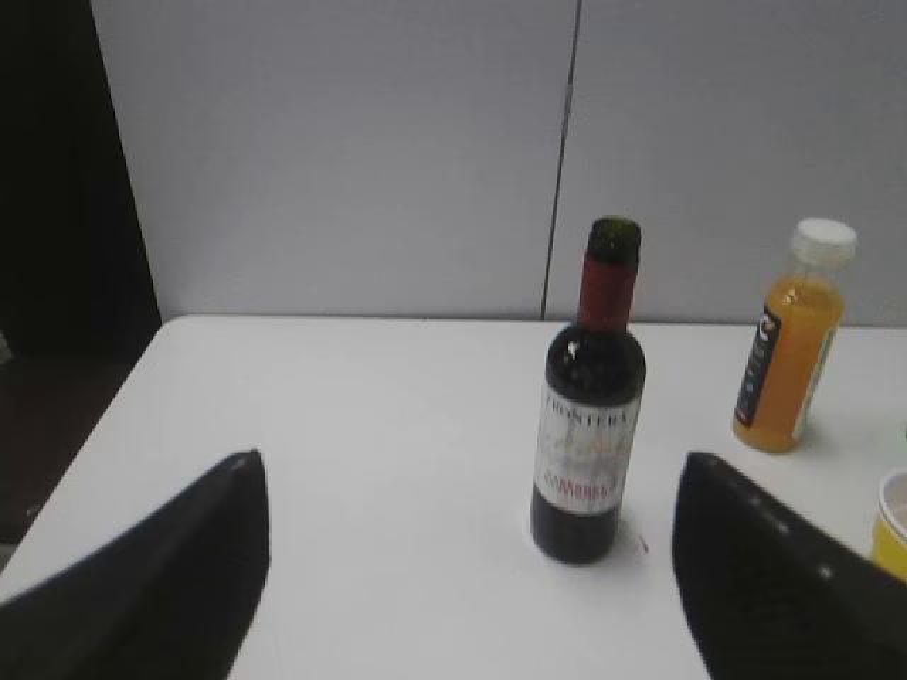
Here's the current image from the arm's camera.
the bottle at (597, 361) side relative to gripper (left/right): right
